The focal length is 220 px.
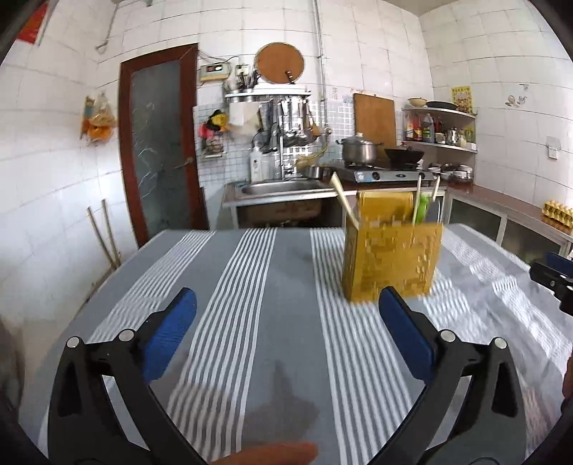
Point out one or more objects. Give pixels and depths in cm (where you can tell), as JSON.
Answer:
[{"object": "glass door", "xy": [158, 143]}, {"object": "striped tablecloth", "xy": [272, 286], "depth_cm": 37.7}, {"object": "green-handled utensil", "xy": [422, 207], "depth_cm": 33.6}, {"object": "yellow perforated utensil holder", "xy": [390, 259], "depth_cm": 29.9}]

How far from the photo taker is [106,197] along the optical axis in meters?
1.313

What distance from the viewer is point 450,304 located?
28.0cm

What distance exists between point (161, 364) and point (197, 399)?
17.6cm

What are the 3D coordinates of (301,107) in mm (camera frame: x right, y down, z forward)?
(109, -866, 1420)

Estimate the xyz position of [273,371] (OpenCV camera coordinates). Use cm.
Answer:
(-1.5, 16.5, 21.8)

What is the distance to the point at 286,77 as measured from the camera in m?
1.337

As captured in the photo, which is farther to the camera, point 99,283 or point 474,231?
point 99,283

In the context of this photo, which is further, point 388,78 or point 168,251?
point 388,78

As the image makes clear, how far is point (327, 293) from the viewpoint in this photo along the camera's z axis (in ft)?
1.172

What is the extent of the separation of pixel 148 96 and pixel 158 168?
58.1 cm

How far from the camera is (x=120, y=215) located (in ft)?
4.569

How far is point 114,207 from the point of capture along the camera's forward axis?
135.6 centimetres

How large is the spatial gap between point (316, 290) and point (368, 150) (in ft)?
3.830

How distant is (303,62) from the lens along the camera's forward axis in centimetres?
131.7

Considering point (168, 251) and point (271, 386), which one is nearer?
point (271, 386)

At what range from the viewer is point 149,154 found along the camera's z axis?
1334mm

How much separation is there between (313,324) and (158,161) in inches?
62.29
